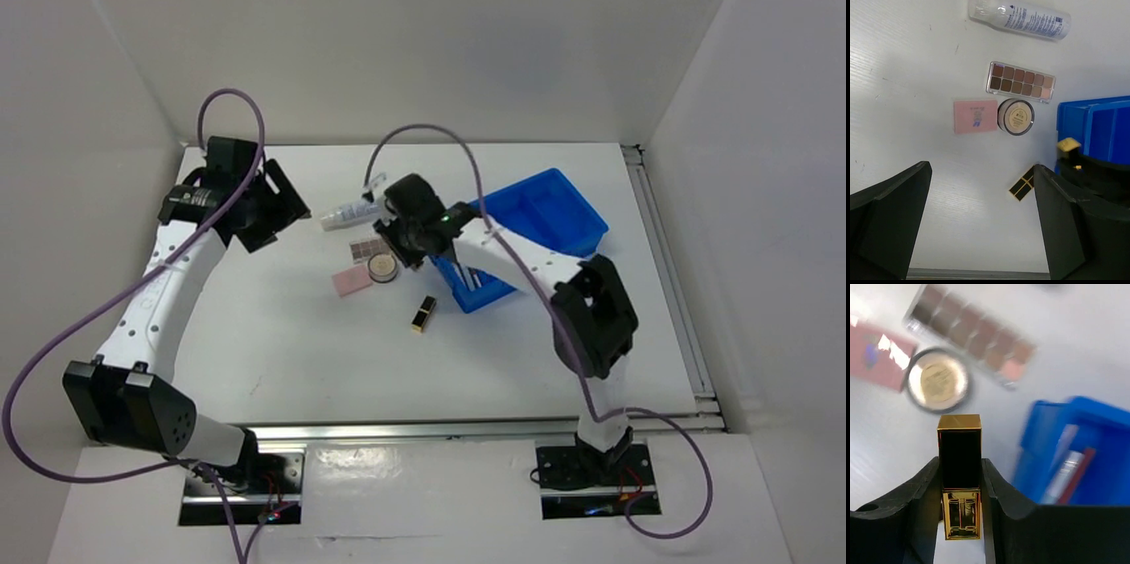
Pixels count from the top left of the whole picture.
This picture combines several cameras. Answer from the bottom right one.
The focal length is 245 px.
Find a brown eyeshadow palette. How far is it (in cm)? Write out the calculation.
Location: (972, 330)
Edges: (913, 299), (1025, 367)
Size in pixels = √((1025 − 913)² + (367 − 299)²) = 131 px
True size ≈ 12.4 cm
Distance = focal length × true size ÷ size in pixels = 245 × 12.4 ÷ 131 = 23.2 cm
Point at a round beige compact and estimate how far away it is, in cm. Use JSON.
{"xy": [936, 380], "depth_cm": 21.8}
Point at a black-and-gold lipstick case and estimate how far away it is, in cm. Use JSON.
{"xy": [960, 470], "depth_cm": 13.7}
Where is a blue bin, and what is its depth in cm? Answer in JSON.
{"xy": [1115, 446], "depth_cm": 25.4}
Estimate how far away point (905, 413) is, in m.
0.244
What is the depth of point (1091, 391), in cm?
25.8
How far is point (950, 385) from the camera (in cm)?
22.0
